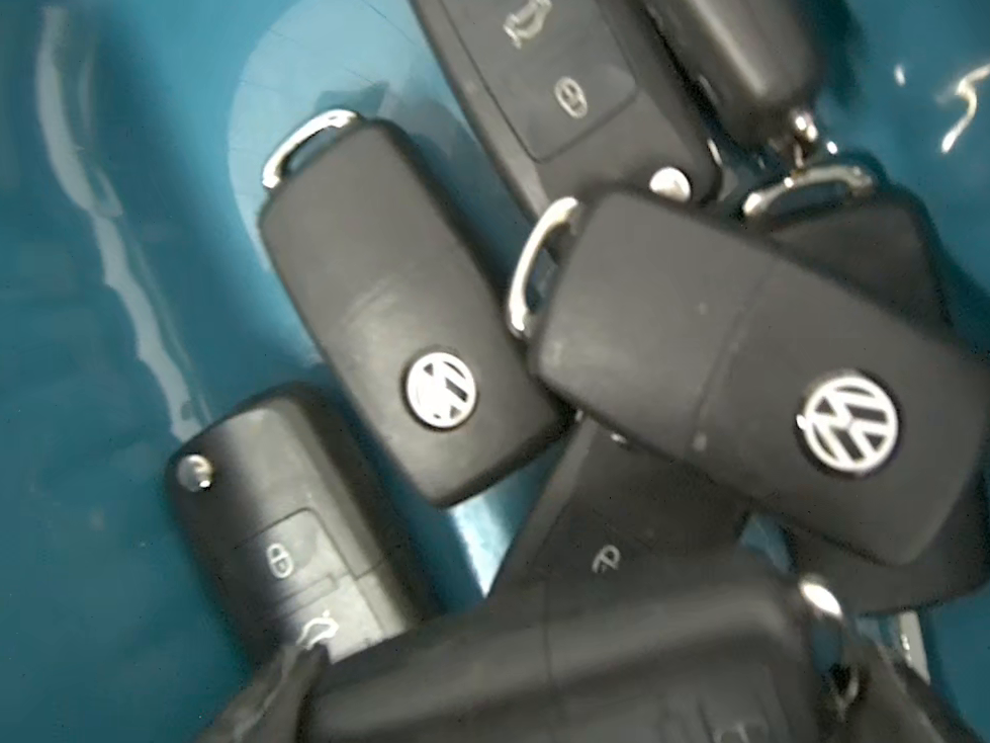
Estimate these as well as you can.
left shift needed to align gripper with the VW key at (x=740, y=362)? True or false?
false
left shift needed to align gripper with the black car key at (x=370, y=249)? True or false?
true
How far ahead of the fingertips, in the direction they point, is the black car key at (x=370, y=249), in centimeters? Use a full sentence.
The approach-axis offset between the TCP and the black car key at (x=370, y=249) is 4.2 centimeters.
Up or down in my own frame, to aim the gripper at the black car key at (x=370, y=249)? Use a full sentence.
For pointing at the black car key at (x=370, y=249), the required vertical shift in the gripper's own frame is up.
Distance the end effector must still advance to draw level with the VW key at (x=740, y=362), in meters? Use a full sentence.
Ignoring sideways offset, the VW key at (x=740, y=362) is ahead of the fingertips along the gripper's axis by 0.017 meters.
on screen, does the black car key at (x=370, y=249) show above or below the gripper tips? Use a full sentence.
In the picture, the black car key at (x=370, y=249) is above the gripper tips.
